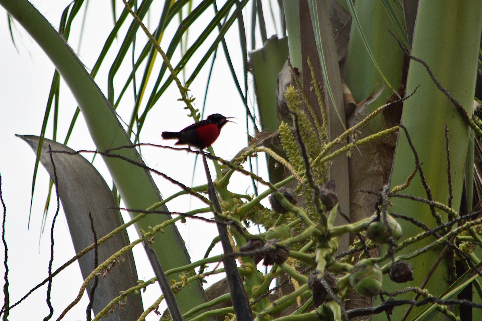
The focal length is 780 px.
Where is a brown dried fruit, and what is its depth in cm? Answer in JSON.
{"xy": [319, 286], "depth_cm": 115.4}
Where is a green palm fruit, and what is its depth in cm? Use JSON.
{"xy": [366, 278], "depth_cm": 118.9}
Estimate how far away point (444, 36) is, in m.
1.74
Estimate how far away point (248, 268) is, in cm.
162.8
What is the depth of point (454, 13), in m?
1.75
